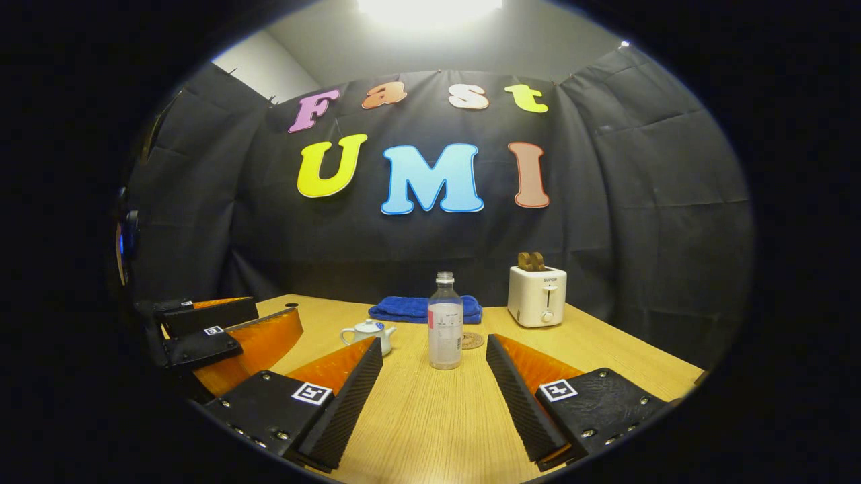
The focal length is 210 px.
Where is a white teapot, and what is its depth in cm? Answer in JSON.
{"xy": [368, 328], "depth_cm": 35.5}
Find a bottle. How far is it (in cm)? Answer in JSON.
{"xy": [444, 303], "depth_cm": 31.6}
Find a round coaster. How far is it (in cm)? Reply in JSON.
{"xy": [471, 341], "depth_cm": 42.1}
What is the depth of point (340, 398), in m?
0.062
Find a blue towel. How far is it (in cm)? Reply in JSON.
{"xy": [395, 308], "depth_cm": 59.8}
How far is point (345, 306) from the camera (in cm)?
68.4
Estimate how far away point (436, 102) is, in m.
0.760
